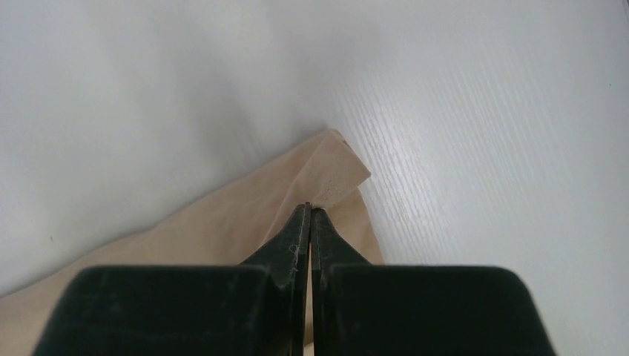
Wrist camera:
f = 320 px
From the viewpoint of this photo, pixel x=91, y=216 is 8.5 in away.
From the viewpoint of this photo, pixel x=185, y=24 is 8.0 in away.
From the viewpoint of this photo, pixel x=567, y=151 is 8.8 in away.
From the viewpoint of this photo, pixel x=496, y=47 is 8.4 in away.
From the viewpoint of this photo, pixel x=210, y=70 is 8.1 in away.
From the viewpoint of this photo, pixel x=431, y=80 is 8.4 in away.
